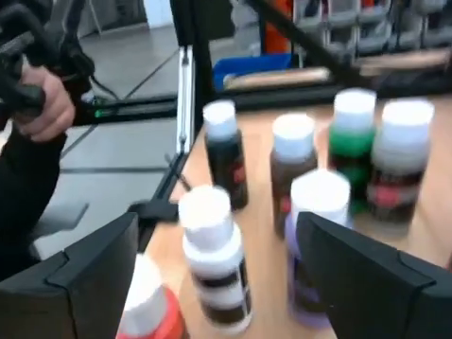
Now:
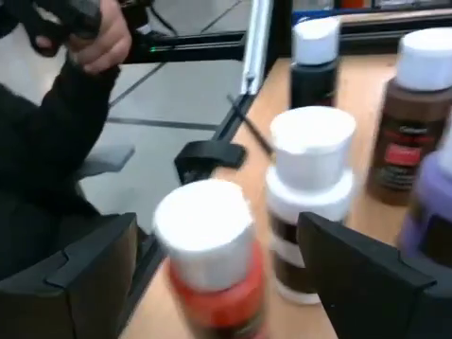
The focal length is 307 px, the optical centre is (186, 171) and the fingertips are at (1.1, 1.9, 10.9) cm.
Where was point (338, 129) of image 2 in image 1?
[220, 207]
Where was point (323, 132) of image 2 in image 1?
[212, 211]
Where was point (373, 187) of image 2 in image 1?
[277, 228]
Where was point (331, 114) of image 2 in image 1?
[216, 195]
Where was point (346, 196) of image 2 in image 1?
[238, 251]
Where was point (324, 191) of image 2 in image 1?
[220, 251]
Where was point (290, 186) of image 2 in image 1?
[196, 249]
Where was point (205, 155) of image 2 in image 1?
[147, 215]
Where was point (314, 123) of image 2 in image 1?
[205, 203]
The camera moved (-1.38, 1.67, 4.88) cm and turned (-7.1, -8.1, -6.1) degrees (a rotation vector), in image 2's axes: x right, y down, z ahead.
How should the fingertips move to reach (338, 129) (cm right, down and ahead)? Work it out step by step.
Match in image 1: (220, 207)
Lens distortion: small
Corrected for the turn = (220, 207) rotated by (7.1, 8.1, 6.1) degrees = (262, 175)
Shift in x = 262 − 338 = -76 px
Pixels from centre = 262 − 186 = 76 px
Depth = (focal length × move right − pixels from centre × move ahead) / shift = (307 × (-1.38) − 76 × 4.88) / (-76) = (-423.66 − 370.88) / (-76) = -794.54 / (-76) = 10.5 cm
Right of the camera = (x − centre x) × depth / focal length = (338 − 186) × 10.5 / 307 = 5.2 cm
Down from the camera = (y − centre y) × depth / focal length = (129 − 171) × 10.5 / 307 = -1.4 cm
Offset = (right, down, depth) − fingertips = (5.2, -1.4, 10.5) − (1.1, 1.9, 10.9) = (4.1, -3.3, -0.4) cm
Between the fingers? no
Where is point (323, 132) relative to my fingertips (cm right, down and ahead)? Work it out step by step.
Match in image 1: (212, 211)
Lens distortion: small
Corrected for the turn = (212, 211) rotated by (7.1, 8.1, 6.1) degrees = (254, 178)
Shift in x = 254 − 323 = -69 px
Pixels from centre = 254 − 186 = 68 px
Depth = (focal length × move right − pixels from centre × move ahead) / shift = (307 × (-1.38) − 68 × 4.88) / (-69) = (-423.66 − 331.84) / (-69) = -755.5 / (-69) = 10.9 cm
Right of the camera = (x − centre x) × depth / focal length = (323 − 186) × 10.9 / 307 = 4.9 cm
Down from the camera = (y − centre y) × depth / focal length = (132 − 171) × 10.9 / 307 = -1.4 cm
Offset = (right, down, depth) − fingertips = (4.9, -1.4, 10.9) − (1.1, 1.9, 10.9) = (3.8, -3.3, 0.0) cm
Between the fingers? no
